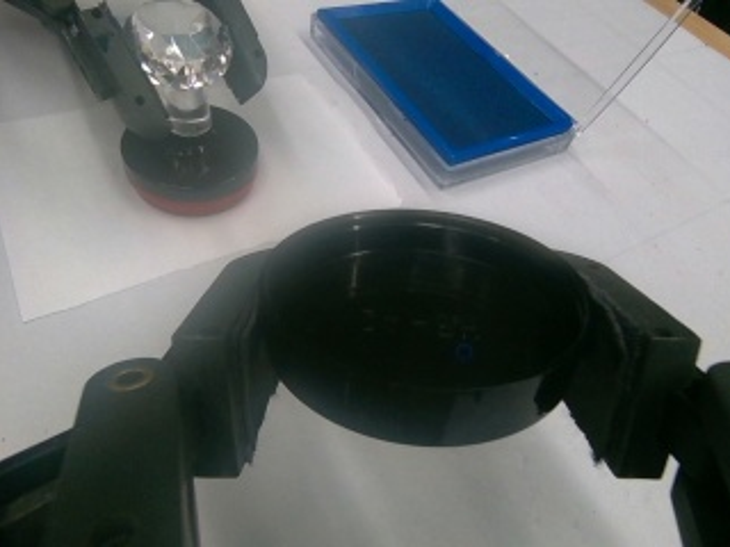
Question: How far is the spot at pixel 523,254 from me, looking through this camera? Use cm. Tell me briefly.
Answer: The camera is 11.1 centimeters from the spot at pixel 523,254.

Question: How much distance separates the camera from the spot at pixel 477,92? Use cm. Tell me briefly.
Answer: 25.9 centimeters or so.

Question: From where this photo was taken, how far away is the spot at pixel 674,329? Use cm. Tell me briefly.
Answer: About 7.3 centimeters from the camera.

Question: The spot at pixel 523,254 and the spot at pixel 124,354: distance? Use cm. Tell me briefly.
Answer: It's about 12.8 centimeters.

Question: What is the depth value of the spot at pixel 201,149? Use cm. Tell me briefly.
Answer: The camera is 18.8 centimeters from the spot at pixel 201,149.

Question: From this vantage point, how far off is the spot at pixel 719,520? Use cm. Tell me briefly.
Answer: Maybe 6.1 centimeters.

